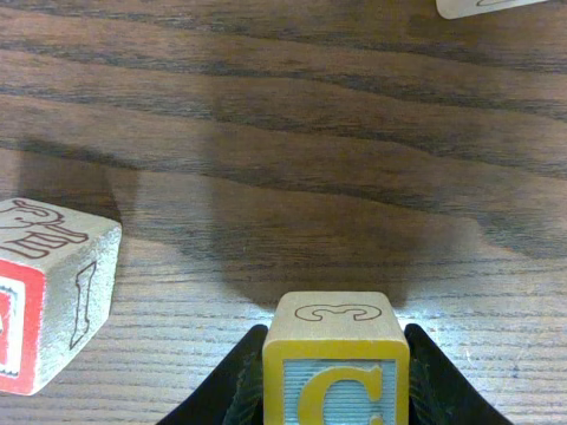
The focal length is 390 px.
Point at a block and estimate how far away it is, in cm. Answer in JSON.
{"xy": [33, 249], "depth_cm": 7.6}
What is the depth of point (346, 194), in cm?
9.8
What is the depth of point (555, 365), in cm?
11.2
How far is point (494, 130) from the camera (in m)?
0.094
